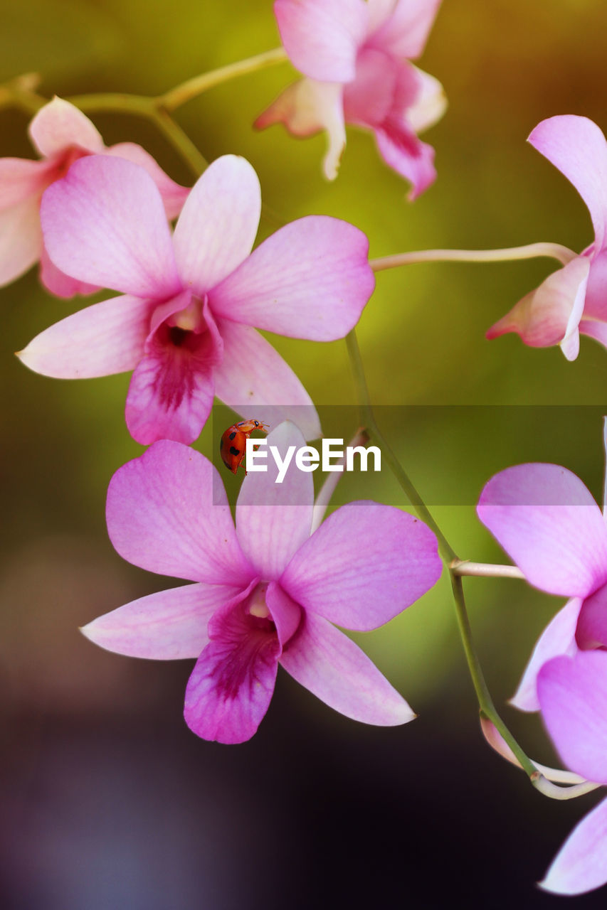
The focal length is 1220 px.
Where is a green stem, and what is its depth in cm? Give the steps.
Location: (447, 558)
Opposite edges: (346, 340), (531, 780)
Size in the image = √((531 - 346)² + (780 - 340)²) = 477 px
Actual size ≈ 6.5 cm
Distance = focal length × actual size / size in the image = 1220 × 6.5 / 477 = 16.6 cm
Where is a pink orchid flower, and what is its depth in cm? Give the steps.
Location: (260, 585)
Opposite edges: (107, 525), (411, 714)
Size in the image = √((411 - 107)² + (714 - 525)²) = 358 px
Actual size ≈ 4.7 cm
Distance = focal length × actual size / size in the image = 1220 × 4.7 / 358 = 16.0 cm
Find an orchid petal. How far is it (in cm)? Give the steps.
Location: (302, 281)
Opposite edges: (213, 308), (367, 259)
Size in the image = √((367 - 213)² + (308 - 259)²) = 162 px
Actual size ≈ 2.2 cm
Distance = focal length × actual size / size in the image = 1220 × 2.2 / 162 = 16.6 cm
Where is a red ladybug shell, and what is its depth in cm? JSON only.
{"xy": [238, 442], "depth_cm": 16.3}
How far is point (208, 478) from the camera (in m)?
0.16
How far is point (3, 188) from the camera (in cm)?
18.8
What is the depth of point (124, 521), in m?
0.16
